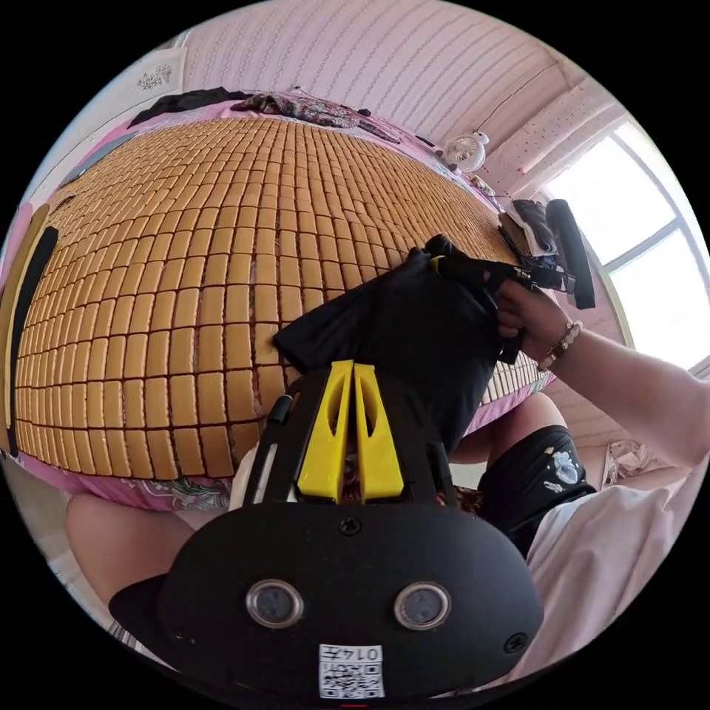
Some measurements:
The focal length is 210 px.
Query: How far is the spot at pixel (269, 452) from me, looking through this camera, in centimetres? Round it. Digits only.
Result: 7
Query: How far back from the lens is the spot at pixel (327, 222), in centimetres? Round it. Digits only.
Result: 24
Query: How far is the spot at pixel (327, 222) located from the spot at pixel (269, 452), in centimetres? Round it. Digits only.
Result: 28
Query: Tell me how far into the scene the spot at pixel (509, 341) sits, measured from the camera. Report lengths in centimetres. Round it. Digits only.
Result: 23
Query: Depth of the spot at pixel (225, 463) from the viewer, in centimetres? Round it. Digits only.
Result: 13
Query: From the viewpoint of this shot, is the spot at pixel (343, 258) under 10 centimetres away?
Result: No.
